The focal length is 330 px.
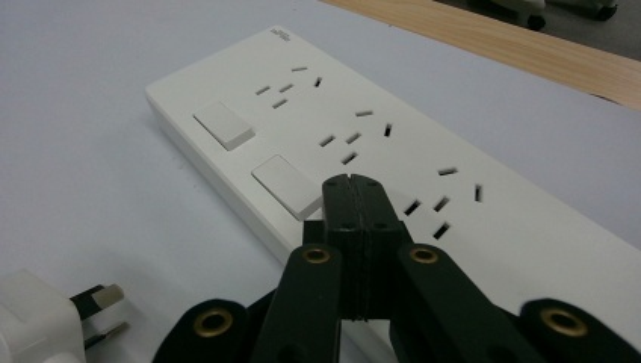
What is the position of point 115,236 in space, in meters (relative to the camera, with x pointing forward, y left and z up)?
(0.138, 0.086, -0.023)

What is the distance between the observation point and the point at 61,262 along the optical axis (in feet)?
0.430

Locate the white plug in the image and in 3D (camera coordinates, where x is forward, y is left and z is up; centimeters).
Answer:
[34, 321], at (8.4, 7.4, -3.6)

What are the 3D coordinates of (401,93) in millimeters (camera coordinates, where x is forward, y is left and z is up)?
(192, -48, 52)

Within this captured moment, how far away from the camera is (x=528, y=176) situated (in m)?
0.157

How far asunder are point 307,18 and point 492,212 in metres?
0.194

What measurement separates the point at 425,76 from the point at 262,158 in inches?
4.92

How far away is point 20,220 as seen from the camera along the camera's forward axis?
5.60 inches

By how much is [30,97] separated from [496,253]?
0.827 feet

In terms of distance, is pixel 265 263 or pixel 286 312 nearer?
pixel 286 312

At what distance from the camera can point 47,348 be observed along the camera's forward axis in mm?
84

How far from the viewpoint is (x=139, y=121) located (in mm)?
179

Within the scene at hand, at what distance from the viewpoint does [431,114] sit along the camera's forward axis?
0.182 metres

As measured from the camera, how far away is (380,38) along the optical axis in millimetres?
225

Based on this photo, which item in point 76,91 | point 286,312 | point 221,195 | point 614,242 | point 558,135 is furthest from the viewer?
point 76,91

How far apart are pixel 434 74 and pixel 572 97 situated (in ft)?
0.259

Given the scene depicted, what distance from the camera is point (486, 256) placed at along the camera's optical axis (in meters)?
0.106

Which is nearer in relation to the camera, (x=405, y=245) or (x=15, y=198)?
(x=405, y=245)
